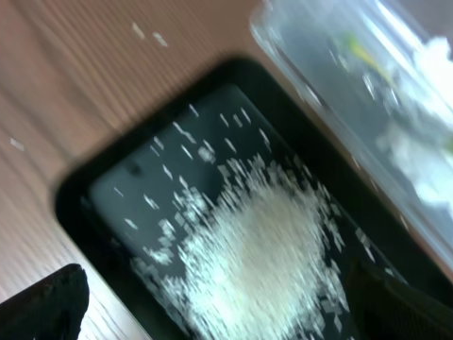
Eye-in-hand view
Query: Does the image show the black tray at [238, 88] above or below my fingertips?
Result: above
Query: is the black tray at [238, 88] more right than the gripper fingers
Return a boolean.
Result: true
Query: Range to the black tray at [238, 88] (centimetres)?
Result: 28 cm
